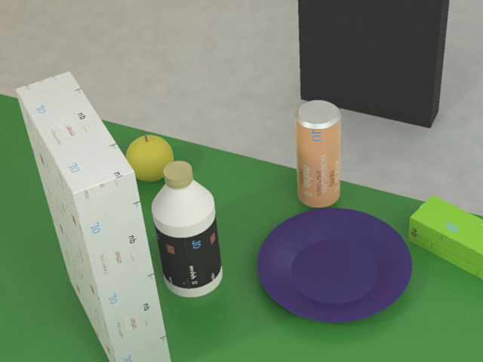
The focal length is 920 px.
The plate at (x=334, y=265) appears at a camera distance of 107.1 centimetres.
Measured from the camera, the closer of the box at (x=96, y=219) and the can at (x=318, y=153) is the box.
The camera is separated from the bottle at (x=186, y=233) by 98.5 centimetres.
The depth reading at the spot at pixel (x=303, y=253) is 108.7 centimetres.
